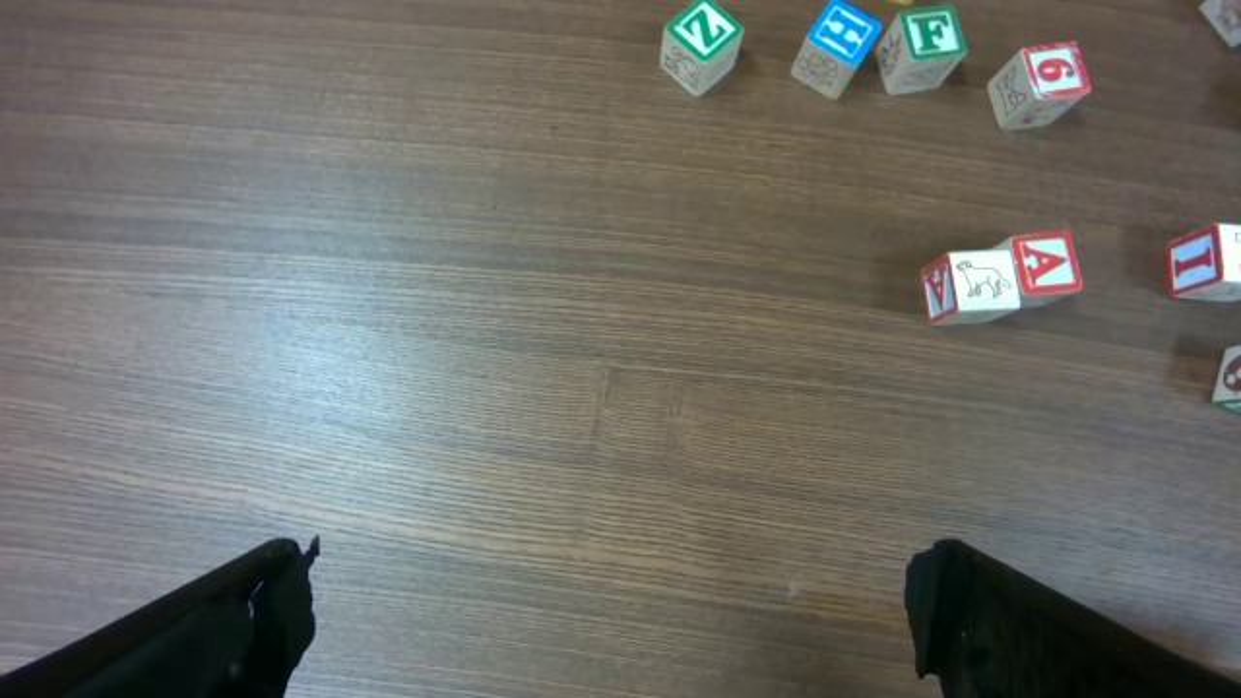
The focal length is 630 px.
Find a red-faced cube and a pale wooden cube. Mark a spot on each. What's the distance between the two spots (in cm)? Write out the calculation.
Red-faced cube: pixel (1044, 253), depth: about 29.2 cm
Pale wooden cube: pixel (972, 293), depth: about 28.9 cm
Offset across the image: about 4.1 cm
Depth offset = 29.2 - 28.9 = 0.3 cm
Distance = sqrt(offset across the image^2 + depth offset^2) = sqrt(4.1^2 + 0.3^2) = 4.1 cm
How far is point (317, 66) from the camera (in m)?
0.346
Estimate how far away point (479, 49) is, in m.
0.348
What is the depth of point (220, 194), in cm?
33.1
